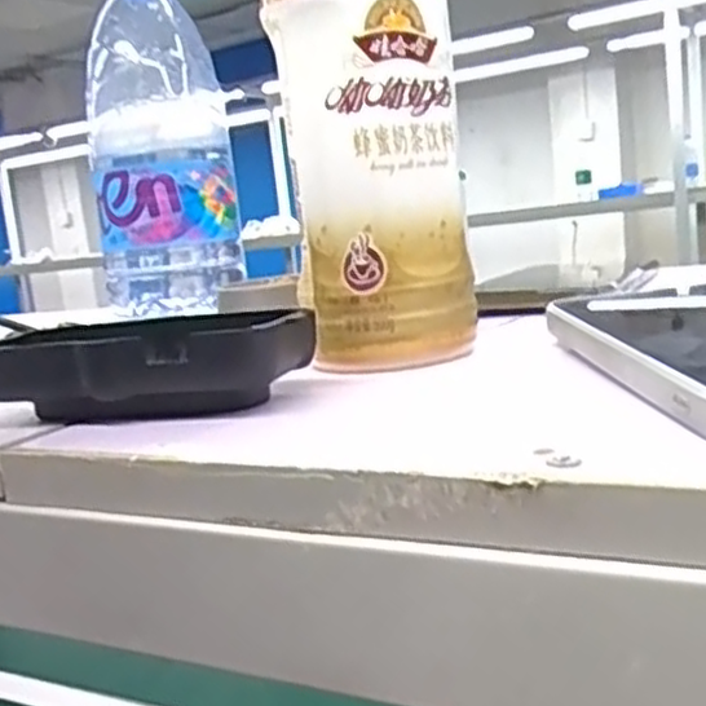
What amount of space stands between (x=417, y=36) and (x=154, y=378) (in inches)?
5.73

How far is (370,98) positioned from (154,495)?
0.151m

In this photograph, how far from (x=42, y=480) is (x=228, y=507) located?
0.221 ft

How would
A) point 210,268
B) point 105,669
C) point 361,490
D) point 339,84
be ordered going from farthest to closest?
point 105,669 > point 210,268 > point 339,84 > point 361,490

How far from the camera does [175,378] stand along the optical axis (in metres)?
0.272

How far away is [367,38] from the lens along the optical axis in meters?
0.300

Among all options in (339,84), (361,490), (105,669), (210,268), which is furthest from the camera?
(105,669)

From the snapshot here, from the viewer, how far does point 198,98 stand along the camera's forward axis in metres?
0.645

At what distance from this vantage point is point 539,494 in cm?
18.6

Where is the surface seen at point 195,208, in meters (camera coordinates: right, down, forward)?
(-0.105, -0.096, 0.605)

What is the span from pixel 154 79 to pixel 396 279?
382mm

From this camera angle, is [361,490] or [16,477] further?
[16,477]

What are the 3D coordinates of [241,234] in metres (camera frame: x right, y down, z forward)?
(-0.078, -0.083, 0.634)

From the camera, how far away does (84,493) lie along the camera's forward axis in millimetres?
253

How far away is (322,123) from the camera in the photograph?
12.25 inches

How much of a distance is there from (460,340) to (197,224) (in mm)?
321

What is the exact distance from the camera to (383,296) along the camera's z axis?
0.313m

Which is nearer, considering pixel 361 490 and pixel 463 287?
pixel 361 490

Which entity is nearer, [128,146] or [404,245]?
[404,245]

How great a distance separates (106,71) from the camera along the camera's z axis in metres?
0.625

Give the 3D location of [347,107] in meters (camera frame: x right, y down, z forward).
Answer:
(-0.002, -0.083, 0.307)

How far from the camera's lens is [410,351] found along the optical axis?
31.8 centimetres

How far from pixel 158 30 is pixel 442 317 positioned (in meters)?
0.391
